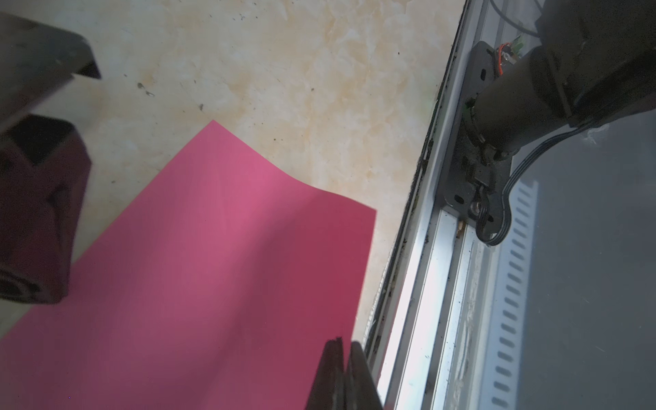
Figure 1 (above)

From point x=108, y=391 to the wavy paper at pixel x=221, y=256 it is 8.0 cm.
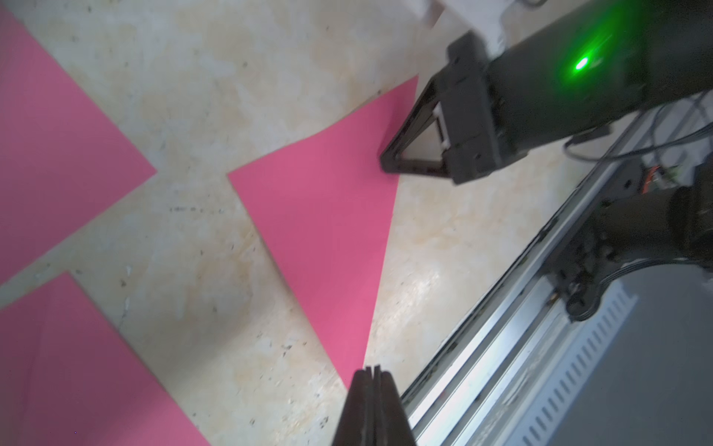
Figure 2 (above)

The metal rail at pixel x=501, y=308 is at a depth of 24.2 cm.
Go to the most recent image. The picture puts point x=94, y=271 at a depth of 16.4 cm.
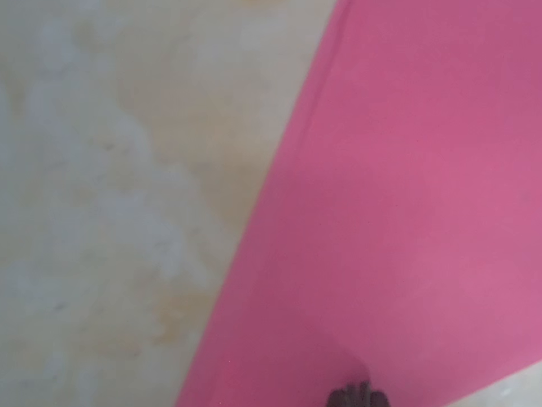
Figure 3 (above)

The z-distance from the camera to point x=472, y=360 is 8.9 cm.
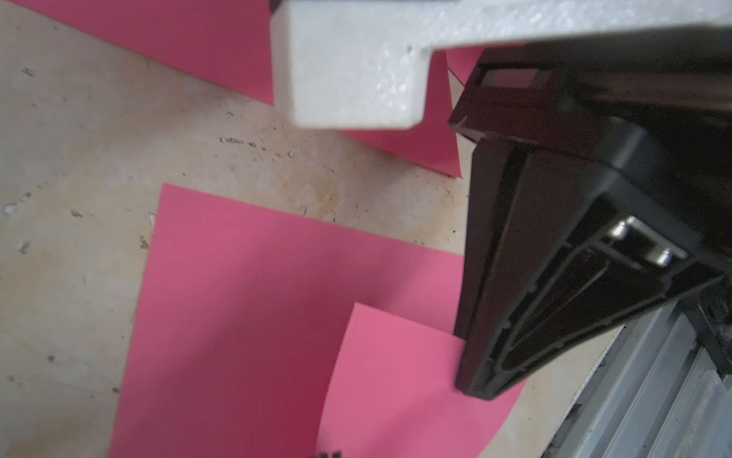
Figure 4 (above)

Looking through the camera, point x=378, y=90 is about 6.6 cm away.
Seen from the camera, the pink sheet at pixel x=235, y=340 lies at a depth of 14.1 cm.
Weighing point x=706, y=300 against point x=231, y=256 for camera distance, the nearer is point x=231, y=256.
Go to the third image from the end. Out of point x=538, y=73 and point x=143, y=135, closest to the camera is point x=538, y=73.
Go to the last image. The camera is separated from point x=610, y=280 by 12.2 cm.
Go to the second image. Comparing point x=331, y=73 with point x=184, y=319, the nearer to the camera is point x=184, y=319.
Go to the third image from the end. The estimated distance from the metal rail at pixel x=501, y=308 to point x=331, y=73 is 25.8 cm.
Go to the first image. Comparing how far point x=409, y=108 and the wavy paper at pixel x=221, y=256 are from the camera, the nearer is the wavy paper at pixel x=221, y=256.
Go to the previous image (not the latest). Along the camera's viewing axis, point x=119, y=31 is 8.5 cm out.
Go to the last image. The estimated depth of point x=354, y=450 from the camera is 11.3 cm.
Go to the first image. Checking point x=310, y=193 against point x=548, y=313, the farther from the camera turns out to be point x=548, y=313.
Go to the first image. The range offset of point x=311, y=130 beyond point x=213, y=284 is 4.2 cm.
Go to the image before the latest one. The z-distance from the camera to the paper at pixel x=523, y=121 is 7.8 cm.
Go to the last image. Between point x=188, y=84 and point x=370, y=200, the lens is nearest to point x=188, y=84.
